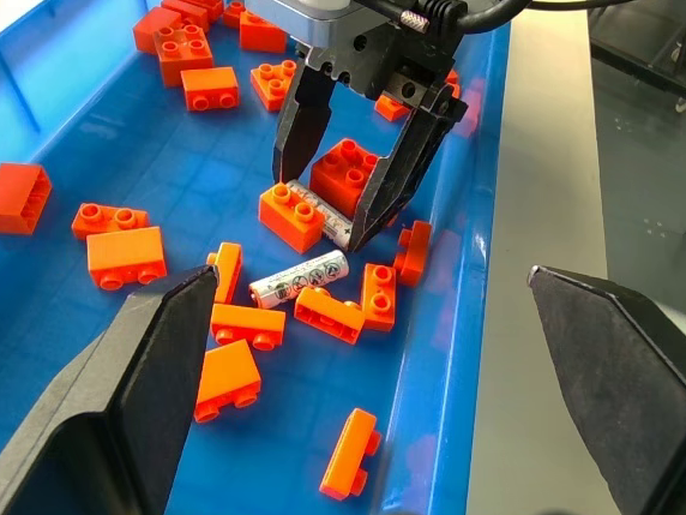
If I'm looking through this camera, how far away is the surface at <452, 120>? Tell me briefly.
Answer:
188 millimetres from the camera.
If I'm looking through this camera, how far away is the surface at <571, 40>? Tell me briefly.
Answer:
387 millimetres from the camera.
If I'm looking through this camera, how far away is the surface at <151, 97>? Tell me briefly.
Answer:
267 millimetres from the camera.
